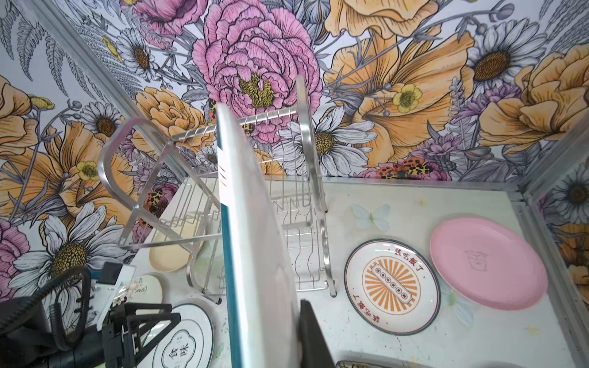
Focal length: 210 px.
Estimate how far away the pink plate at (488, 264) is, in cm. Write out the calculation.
Real size ≈ 18.4 cm
Edges: (470, 299), (507, 228)
Size in pixels = sqrt((507 - 470)^2 + (299 - 228)^2) = 80 px
Depth = focal length * real size / size in pixels = 210 * 18.4 / 80 = 48.3 cm
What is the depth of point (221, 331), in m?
0.51
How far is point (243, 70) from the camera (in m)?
0.53
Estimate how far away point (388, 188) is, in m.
0.64
